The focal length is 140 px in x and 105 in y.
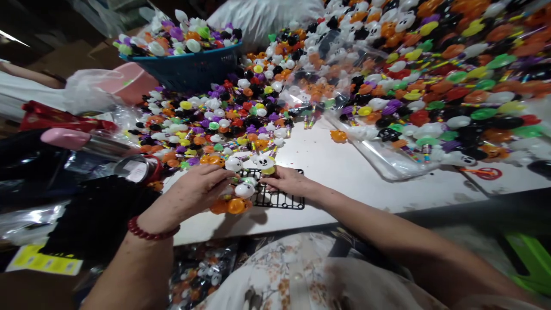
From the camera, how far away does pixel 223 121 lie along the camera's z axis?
16.00 inches

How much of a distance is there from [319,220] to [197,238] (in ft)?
0.998

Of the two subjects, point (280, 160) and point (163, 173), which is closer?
point (280, 160)

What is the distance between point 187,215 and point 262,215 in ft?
0.633

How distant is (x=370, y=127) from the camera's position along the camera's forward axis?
38.3cm

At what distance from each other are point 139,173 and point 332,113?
25.86 inches

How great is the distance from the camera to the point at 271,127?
422 millimetres

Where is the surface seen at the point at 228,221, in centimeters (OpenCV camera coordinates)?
(-10.9, 22.1, 34.5)

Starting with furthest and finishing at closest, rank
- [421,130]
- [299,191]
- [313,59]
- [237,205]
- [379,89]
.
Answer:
[313,59]
[379,89]
[421,130]
[299,191]
[237,205]

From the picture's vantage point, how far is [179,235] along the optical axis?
344mm

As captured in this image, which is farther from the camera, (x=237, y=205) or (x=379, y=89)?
(x=379, y=89)

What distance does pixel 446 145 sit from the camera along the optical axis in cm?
30.1

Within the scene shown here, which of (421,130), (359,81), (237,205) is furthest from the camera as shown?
(359,81)

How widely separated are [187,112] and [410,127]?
2.025 feet

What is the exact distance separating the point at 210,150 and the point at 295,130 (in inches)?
10.81

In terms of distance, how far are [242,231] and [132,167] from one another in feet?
1.544

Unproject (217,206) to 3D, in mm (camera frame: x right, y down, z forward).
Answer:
(-99, 123, 247)

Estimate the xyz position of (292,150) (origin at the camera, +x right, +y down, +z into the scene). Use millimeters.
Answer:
(61, -21, 404)

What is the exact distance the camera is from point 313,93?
0.428 metres

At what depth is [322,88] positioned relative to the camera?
1.565 feet

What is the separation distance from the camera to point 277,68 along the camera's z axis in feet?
1.627

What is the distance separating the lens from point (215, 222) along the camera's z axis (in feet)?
1.134

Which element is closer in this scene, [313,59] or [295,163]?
[295,163]
